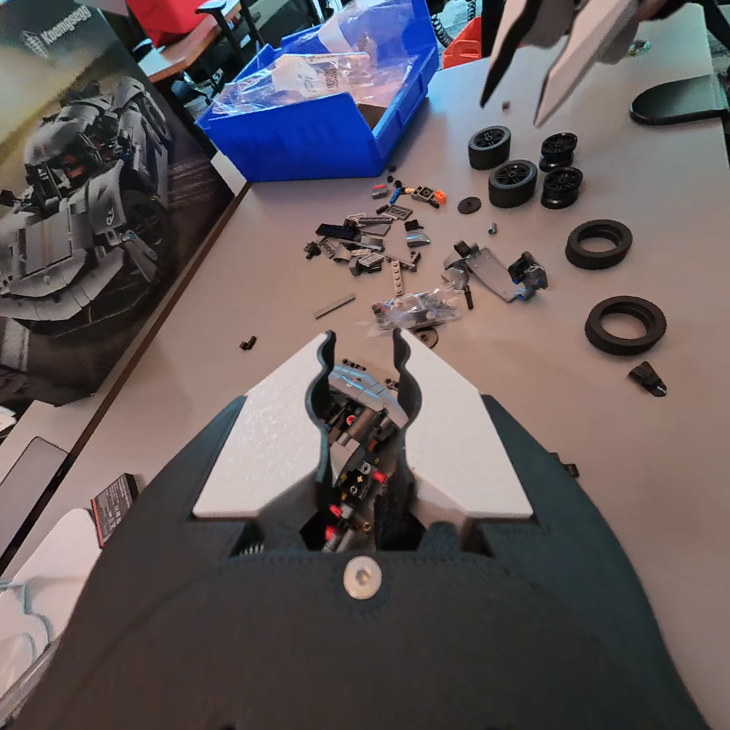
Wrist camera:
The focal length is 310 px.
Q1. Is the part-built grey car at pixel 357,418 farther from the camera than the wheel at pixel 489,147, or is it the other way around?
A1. Checking the part-built grey car at pixel 357,418 against the wheel at pixel 489,147, the farther from the camera turns out to be the wheel.

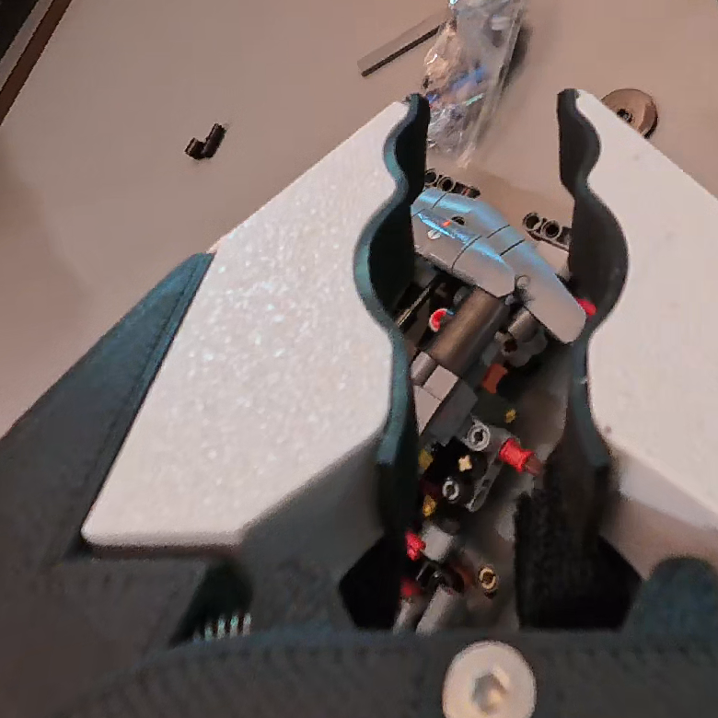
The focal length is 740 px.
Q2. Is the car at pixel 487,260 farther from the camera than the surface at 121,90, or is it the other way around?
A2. Checking the car at pixel 487,260 against the surface at 121,90, the farther from the camera turns out to be the surface at 121,90.

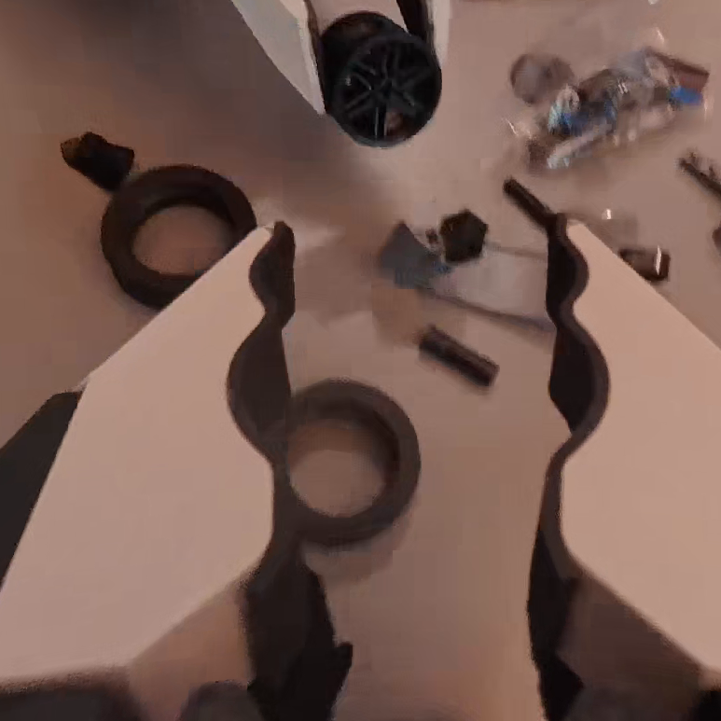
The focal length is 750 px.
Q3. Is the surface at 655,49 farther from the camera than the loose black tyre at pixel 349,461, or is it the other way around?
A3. Checking the surface at 655,49 against the loose black tyre at pixel 349,461, the farther from the camera turns out to be the surface at 655,49.

